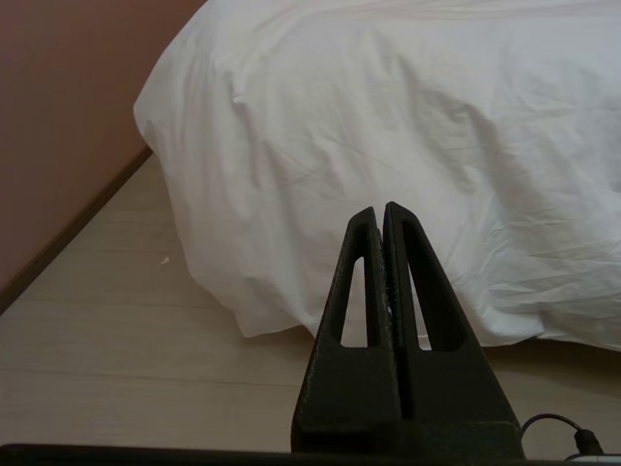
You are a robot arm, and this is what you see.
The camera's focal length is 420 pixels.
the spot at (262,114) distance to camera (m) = 0.583
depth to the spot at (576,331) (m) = 0.590
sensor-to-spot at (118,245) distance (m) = 1.265
